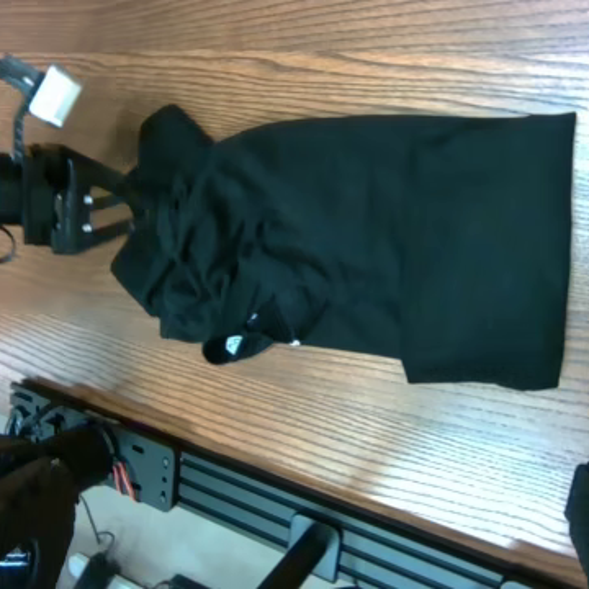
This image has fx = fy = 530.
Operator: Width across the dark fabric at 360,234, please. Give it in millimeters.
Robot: 181 mm
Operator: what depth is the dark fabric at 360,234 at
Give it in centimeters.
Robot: 40.4 cm
